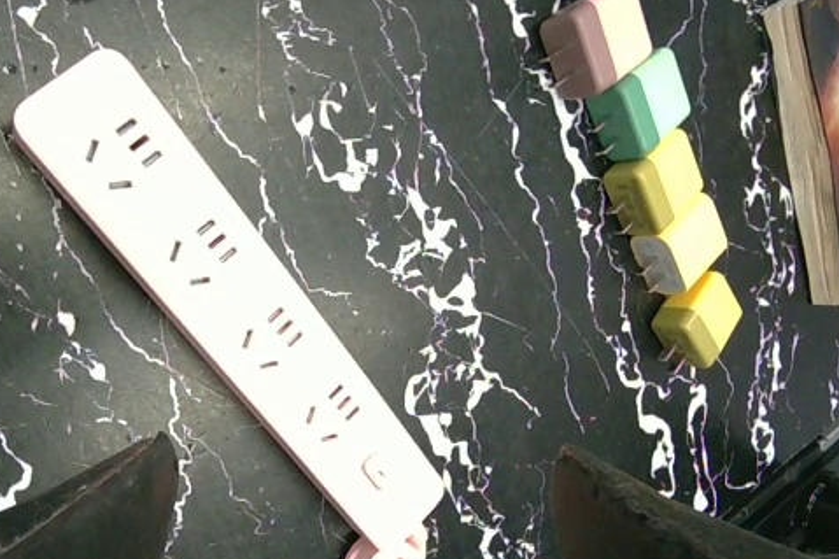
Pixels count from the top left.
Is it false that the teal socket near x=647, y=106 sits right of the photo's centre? no
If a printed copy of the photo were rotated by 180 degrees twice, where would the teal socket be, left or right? right
